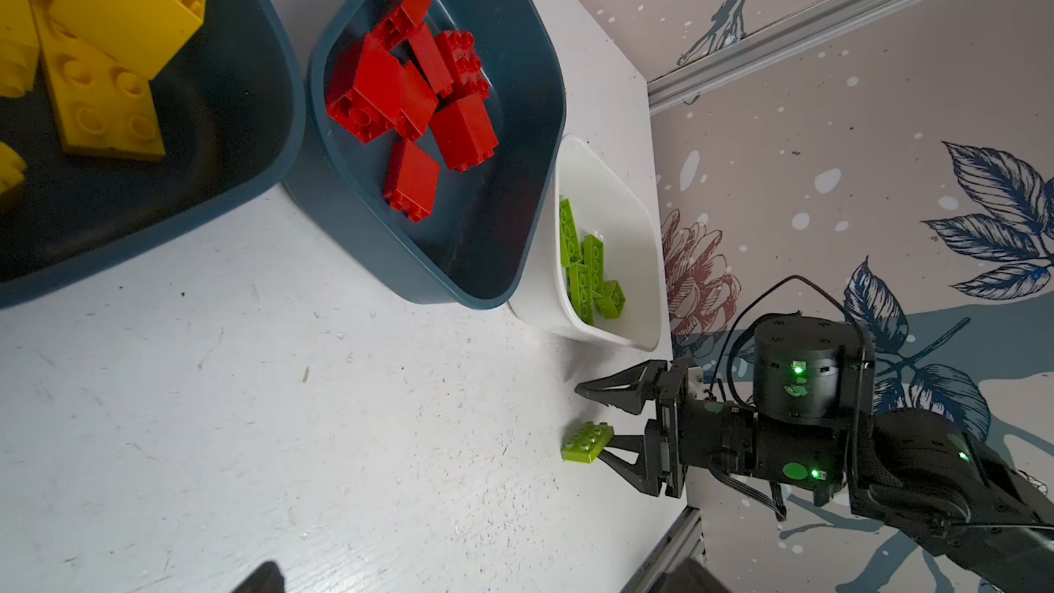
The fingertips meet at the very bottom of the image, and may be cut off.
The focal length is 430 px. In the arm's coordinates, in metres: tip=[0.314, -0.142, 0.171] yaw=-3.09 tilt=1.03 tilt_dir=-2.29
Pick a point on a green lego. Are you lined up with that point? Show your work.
Green lego: pixel (588, 441)
Going straight down, the gripper lands at: (207, 502)
Offset right in the image ≈ 0.344 m
Offset up in the image ≈ 0.017 m
Image right, in the arm's axes = (cos(yaw), sin(yaw)) = (cos(-3.09), sin(-3.09)) = (-0.999, -0.052)
Image up, in the arm's axes = (-sin(yaw), cos(yaw)) = (0.052, -0.999)
Move = offset right · image right + offset up · image up = 0.344 · (-0.999, -0.052) + 0.017 · (0.052, -0.999) = (-0.343, -0.035) m
Goal = tip + move = (0.314, -0.142) + (-0.343, -0.035) = (-0.029, -0.177) m
Length of the move = √((-0.343)² + (-0.035)²) = 0.345 m
Lined up (within 0.02 m)? 0.345 ≥ 0.02, so no
